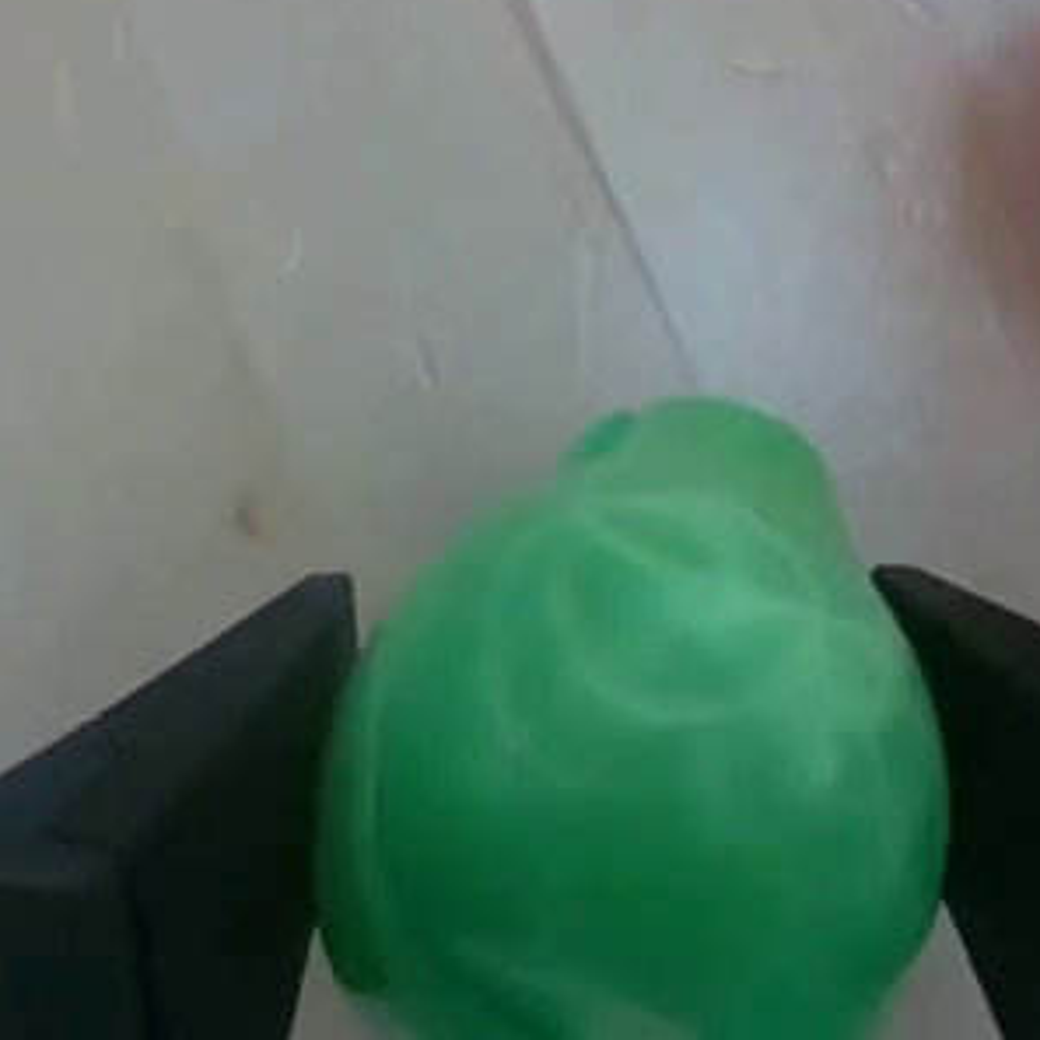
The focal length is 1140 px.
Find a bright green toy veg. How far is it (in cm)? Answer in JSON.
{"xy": [635, 793], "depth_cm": 7.4}
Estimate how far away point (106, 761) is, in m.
0.07
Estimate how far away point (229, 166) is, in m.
0.13
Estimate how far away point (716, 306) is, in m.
0.12
